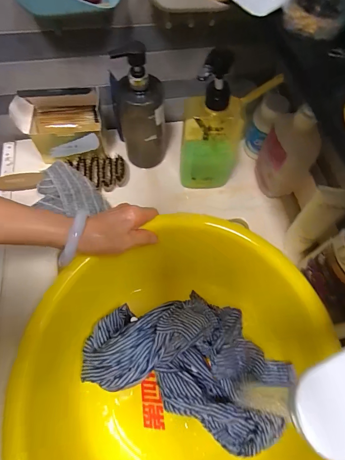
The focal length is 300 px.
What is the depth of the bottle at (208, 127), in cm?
44.8
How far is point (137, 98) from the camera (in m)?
0.420
